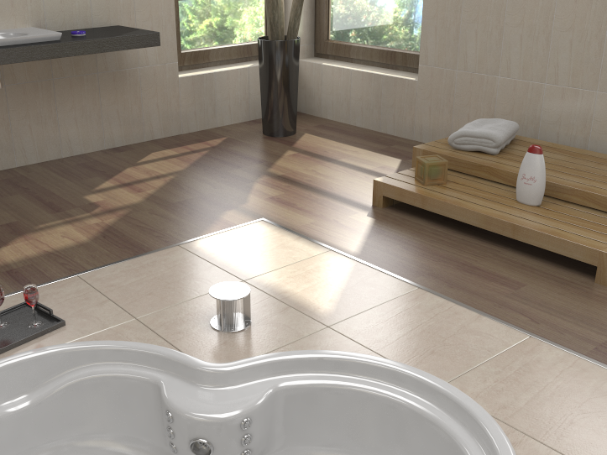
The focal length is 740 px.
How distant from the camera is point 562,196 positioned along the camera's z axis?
3512 millimetres

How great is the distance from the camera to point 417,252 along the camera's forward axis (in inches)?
130

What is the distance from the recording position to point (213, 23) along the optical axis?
17.7ft

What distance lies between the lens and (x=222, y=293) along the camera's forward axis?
2622 mm

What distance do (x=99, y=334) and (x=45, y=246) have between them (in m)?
0.92

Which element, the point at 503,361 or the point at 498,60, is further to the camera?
the point at 498,60

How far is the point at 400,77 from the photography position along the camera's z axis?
5.04 m

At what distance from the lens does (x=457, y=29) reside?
181 inches

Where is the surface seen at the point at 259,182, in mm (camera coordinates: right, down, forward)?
(-254, -254, 4223)

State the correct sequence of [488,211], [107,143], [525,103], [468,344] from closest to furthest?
[468,344] < [488,211] < [525,103] < [107,143]

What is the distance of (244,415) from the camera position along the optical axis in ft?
7.48

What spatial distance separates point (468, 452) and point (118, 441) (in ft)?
3.92

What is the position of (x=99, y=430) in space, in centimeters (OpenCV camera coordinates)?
(-71, 71, 254)

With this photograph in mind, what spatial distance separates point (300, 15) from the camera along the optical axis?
16.1ft

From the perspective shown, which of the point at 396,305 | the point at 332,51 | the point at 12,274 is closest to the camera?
the point at 396,305

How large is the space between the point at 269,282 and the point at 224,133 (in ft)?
8.11

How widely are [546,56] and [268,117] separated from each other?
1835 mm

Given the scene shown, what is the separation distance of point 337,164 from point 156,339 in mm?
2237

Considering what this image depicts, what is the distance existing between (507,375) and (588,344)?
38 centimetres

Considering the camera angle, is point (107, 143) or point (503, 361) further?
point (107, 143)

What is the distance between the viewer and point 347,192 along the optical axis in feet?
13.3

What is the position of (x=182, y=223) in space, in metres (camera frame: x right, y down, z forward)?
(-0.59, -0.02, 3.62)
